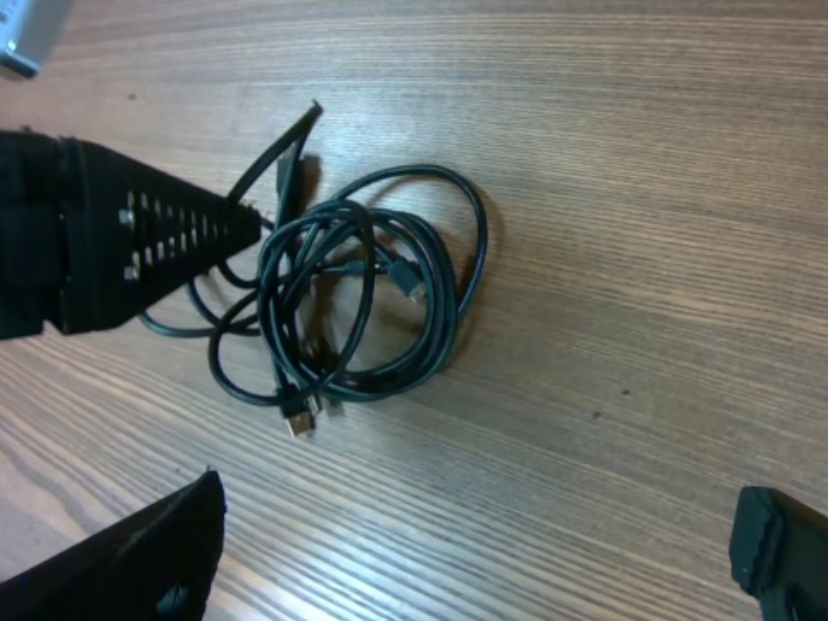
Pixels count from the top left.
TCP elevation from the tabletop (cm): 19.7
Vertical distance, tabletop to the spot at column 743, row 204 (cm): 0.0
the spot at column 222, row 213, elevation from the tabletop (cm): 11.5
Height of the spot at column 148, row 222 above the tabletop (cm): 14.5
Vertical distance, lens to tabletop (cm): 28.7
